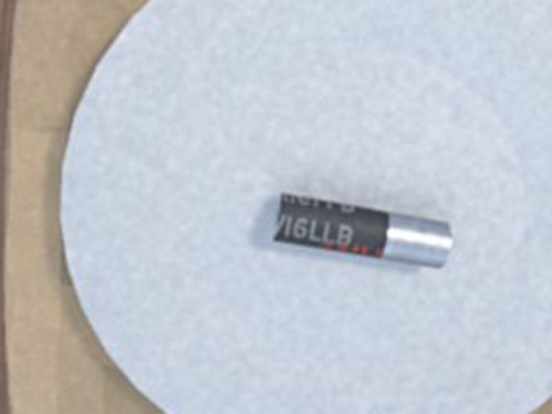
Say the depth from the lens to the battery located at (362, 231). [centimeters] It's roughly 24.6 centimeters from the lens.
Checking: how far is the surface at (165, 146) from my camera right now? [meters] Roughly 0.249 meters.
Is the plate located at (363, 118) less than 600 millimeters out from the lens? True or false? True.
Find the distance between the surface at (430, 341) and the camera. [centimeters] Depth: 28.2 centimeters.
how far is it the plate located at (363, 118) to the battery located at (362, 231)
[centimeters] I'd say 4.2 centimeters.
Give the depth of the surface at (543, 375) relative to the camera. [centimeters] 27.1 centimeters, roughly.
